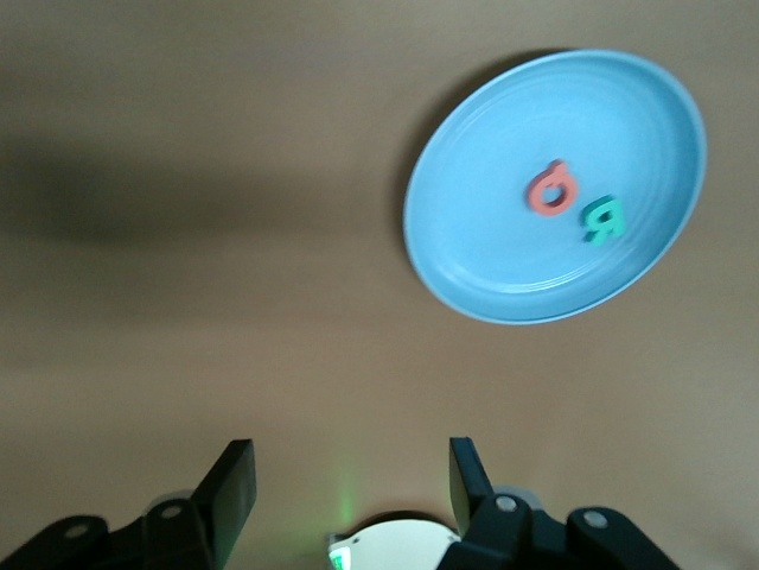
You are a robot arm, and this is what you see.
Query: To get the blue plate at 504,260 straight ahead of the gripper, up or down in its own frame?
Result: It's up in the gripper's frame.
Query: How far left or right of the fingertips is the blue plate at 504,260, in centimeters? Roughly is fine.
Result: 11 centimeters to the right, approximately.
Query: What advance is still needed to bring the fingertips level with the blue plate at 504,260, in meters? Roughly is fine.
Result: Approx. 0.19 meters.
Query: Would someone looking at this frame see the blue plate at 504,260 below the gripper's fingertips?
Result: No.
